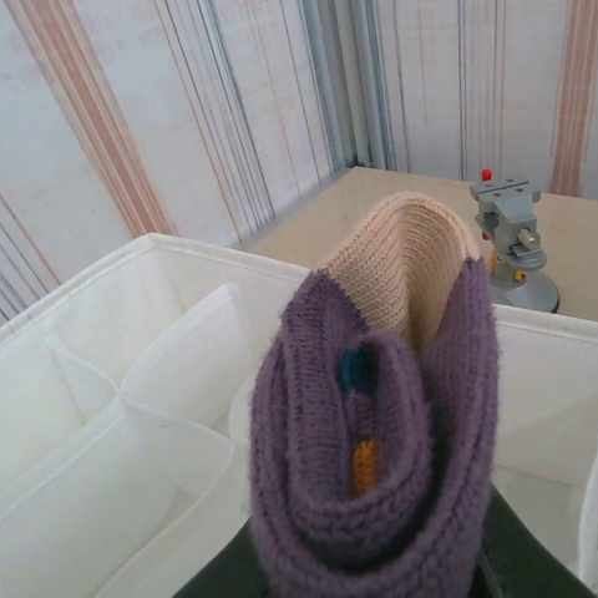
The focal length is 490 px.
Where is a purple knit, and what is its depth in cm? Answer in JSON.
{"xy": [404, 538], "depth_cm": 5.8}
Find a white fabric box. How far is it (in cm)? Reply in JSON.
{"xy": [62, 391], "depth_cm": 23.9}
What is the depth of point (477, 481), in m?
0.060
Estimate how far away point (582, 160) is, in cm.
49.5
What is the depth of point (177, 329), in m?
0.236
